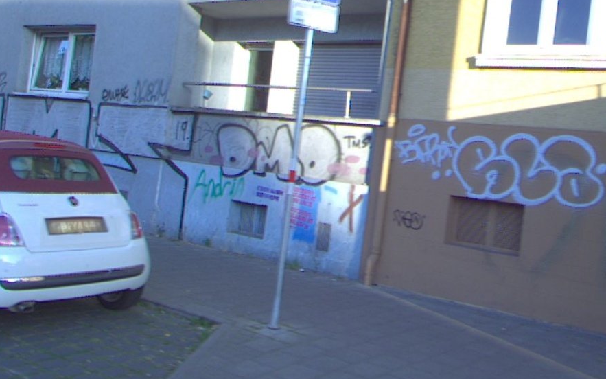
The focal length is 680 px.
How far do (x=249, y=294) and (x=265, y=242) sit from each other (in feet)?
8.99

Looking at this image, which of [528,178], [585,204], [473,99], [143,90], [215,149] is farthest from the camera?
[143,90]

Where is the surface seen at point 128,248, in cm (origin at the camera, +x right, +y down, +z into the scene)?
(-147, 49, 615)

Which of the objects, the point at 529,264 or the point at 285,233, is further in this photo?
the point at 285,233

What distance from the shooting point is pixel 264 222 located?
10.5 metres

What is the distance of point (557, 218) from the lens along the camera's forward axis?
7.27 m

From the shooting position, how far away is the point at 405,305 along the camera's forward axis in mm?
7598

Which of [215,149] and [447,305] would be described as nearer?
[447,305]

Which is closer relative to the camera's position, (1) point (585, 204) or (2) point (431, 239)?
(1) point (585, 204)

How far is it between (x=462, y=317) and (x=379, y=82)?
3.36m

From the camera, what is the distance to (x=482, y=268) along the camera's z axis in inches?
309

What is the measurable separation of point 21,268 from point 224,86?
7552 mm

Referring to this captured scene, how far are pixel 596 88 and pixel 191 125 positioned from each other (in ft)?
21.8

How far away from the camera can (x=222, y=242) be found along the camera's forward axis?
10750 mm

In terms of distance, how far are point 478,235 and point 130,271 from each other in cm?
415

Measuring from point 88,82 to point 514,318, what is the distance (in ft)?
30.3

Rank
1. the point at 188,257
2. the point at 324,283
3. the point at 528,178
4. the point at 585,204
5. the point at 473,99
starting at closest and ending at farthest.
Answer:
the point at 585,204 < the point at 528,178 < the point at 473,99 < the point at 324,283 < the point at 188,257

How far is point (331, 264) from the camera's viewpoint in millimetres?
9355

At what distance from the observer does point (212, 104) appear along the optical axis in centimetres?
1272

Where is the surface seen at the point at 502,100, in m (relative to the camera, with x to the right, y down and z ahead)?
(2.39, -1.02, 7.86)

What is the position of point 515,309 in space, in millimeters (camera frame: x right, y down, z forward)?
(2454, 1337, 7544)

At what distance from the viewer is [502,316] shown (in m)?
7.49

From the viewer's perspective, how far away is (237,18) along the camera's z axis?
12.3 metres
